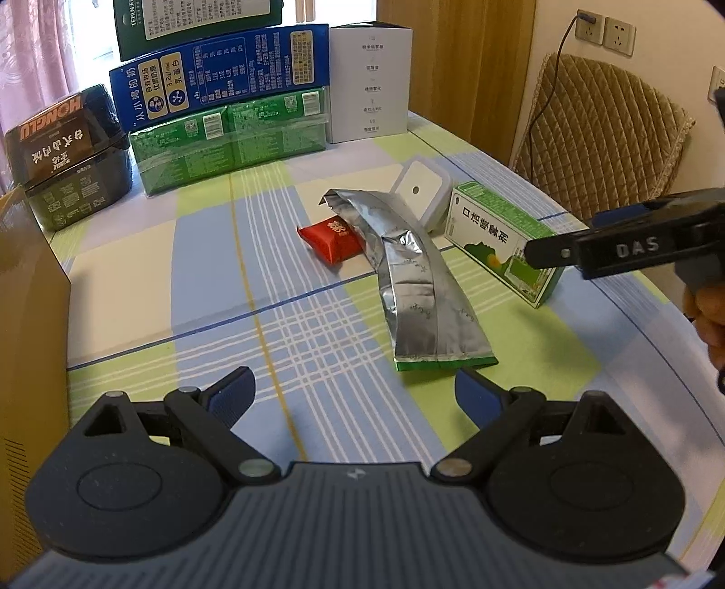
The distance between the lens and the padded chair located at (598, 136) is fifty-seven centimetres.
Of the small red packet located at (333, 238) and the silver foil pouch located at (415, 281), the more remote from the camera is the small red packet.
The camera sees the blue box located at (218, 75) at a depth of thirty-two centimetres.
